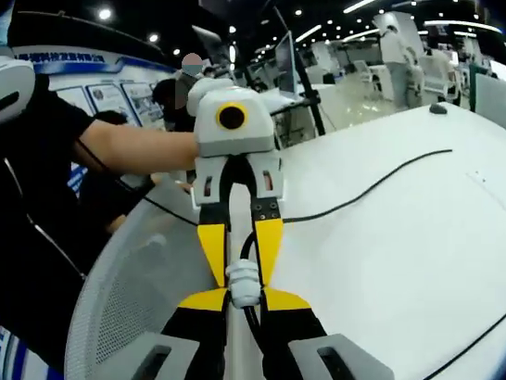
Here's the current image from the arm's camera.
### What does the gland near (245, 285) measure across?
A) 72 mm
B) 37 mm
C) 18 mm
C

